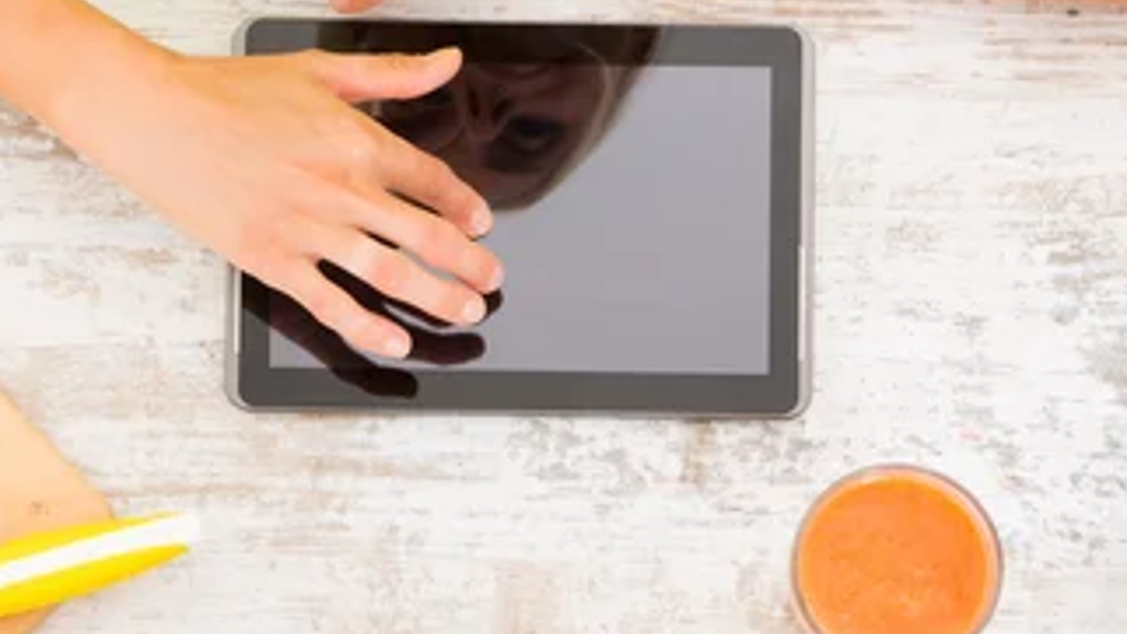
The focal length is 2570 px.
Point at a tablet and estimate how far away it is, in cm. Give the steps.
Position in the image: (579, 225)
Opposite edges: (236, 317), (803, 169)
Size in pixels = √((803 - 236)² + (317 - 169)²) = 586 px
True size ≈ 25.5 cm
Depth = focal length × true size / size in pixels = 2570 × 25.5 / 586 = 111.8 cm
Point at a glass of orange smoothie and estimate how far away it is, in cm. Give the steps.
Position in the image: (897, 569)
Opposite edges: (796, 544), (995, 590)
Size in pixels = √((995 - 796)² + (590 - 544)²) = 204 px
True size ≈ 8.9 cm
Depth = focal length × true size / size in pixels = 2570 × 8.9 / 204 = 112.1 cm
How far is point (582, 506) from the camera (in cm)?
113.3
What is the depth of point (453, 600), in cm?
113.2
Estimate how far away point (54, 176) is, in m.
1.138
